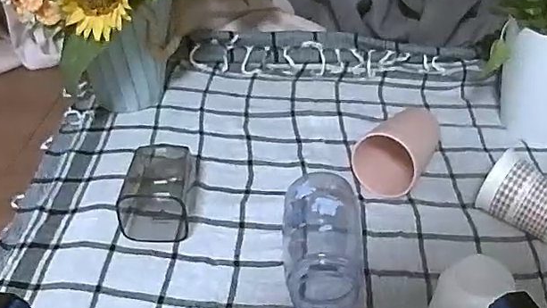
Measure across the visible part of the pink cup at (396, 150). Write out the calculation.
Actual size: about 7.1 cm
Opposite edges: (374, 128), (420, 174)
Size in pixels = sqrt((420 - 374)^2 + (174 - 128)^2) = 65 px
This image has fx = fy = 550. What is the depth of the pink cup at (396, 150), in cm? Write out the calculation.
Distance from the camera = focal length * actual size / size in pixels = 550 * 7.1 / 65 = 60.1 cm
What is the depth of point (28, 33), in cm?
83.2
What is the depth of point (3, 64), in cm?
83.7
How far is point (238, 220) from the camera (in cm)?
54.3
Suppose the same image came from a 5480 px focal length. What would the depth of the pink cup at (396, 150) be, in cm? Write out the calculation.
Distance from the camera = focal length * actual size / size in pixels = 5480 * 7.1 / 65 = 598.6 cm
